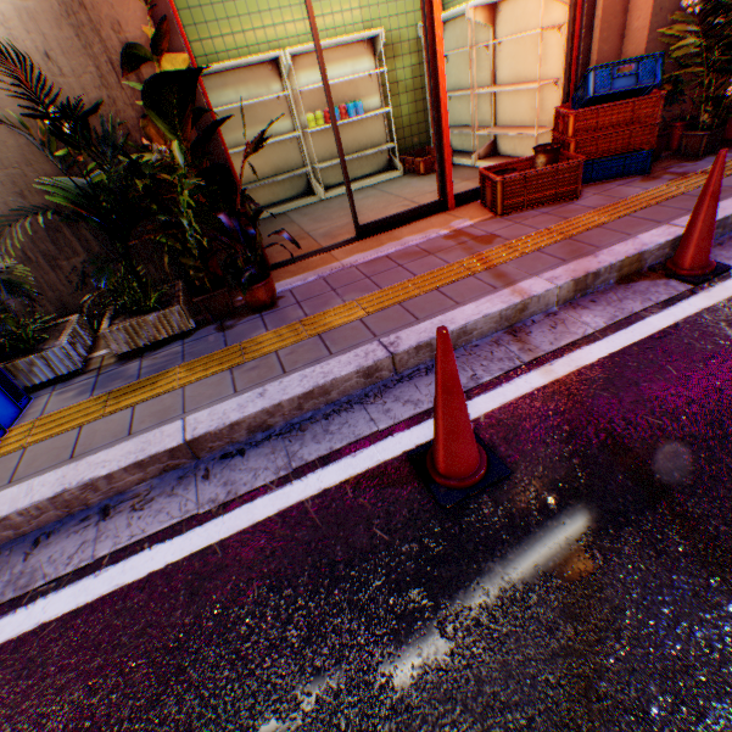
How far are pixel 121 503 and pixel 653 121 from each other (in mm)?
5877

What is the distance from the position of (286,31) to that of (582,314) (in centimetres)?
597

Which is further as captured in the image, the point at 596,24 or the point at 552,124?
the point at 552,124

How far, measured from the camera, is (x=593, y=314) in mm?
2820

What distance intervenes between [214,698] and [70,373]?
9.36ft

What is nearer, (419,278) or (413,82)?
(419,278)

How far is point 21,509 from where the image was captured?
2.17 m

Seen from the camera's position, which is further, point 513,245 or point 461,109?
point 461,109

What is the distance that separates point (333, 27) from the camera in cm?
583

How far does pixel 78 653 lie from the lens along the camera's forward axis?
1696mm

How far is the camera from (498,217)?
423 cm

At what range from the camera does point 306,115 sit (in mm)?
6182

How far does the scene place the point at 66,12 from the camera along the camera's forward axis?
2.78m

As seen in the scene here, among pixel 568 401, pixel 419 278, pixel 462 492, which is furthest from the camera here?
pixel 419 278

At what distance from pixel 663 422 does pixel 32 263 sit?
4800 mm

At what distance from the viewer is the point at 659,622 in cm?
135

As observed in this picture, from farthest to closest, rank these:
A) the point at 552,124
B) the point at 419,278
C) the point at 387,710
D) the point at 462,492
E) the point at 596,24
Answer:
1. the point at 552,124
2. the point at 596,24
3. the point at 419,278
4. the point at 462,492
5. the point at 387,710

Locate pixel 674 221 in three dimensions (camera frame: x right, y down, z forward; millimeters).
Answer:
(2667, -1254, 3318)

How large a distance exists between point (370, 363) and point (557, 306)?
1.55 m

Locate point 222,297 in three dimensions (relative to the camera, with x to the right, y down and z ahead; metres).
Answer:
(-1.27, -0.60, 3.47)

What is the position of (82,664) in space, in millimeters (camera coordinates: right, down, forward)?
(-1185, 1247, 1658)

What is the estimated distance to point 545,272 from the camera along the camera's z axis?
3.07 meters

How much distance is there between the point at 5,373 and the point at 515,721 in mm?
3733
